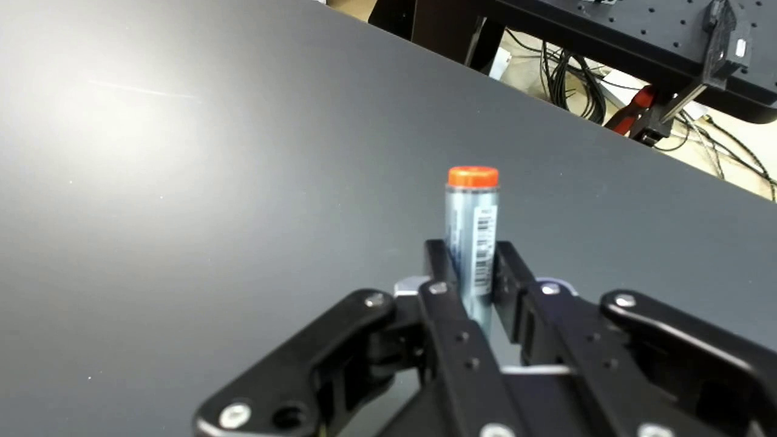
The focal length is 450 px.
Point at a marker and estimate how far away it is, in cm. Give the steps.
Location: (473, 233)
Edge pixels: (448, 248), (494, 252)
Size in the image = √((494 − 448)² + (252 − 248)²) = 46 px
Real size ≈ 1.6 cm
Distance = focal length × real size / size in the image = 450 × 1.6 / 46 = 15.7 cm
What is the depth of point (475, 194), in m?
0.154
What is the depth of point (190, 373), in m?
0.294
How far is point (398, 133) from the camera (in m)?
0.366
